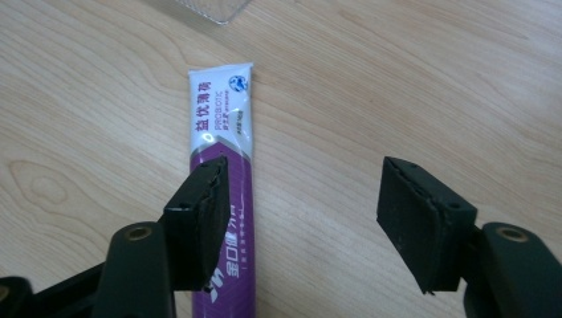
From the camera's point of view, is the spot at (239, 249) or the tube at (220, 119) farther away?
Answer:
tube at (220, 119)
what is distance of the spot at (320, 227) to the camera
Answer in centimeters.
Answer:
17.2
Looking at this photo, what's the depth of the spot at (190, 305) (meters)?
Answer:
0.153
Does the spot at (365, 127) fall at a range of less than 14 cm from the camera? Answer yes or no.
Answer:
no
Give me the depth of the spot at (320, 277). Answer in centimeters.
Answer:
16.2
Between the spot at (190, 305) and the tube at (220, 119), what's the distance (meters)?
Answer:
0.104
